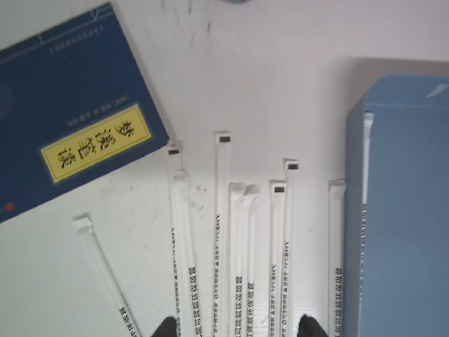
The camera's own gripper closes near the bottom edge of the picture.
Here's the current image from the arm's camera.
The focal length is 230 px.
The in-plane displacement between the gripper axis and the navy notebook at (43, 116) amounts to 17.4 centimeters to the left and 5.5 centimeters up.
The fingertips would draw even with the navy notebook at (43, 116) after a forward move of 14.8 centimeters.
